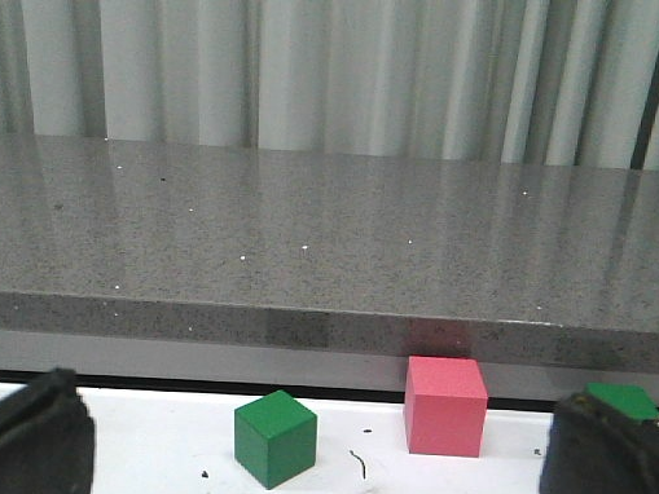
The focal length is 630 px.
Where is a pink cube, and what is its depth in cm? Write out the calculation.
Pixel: (446, 395)
Edge pixels: (442, 454), (448, 359)
Size in the image = sqrt((448 - 442)**2 + (454 - 359)**2) = 95 px
Actual size ~ 8.0 cm
Depth = focal length * actual size / size in the image = 630 * 8.0 / 95 = 53.1 cm
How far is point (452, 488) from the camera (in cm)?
50.0
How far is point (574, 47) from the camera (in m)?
1.070
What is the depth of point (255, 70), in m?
1.143
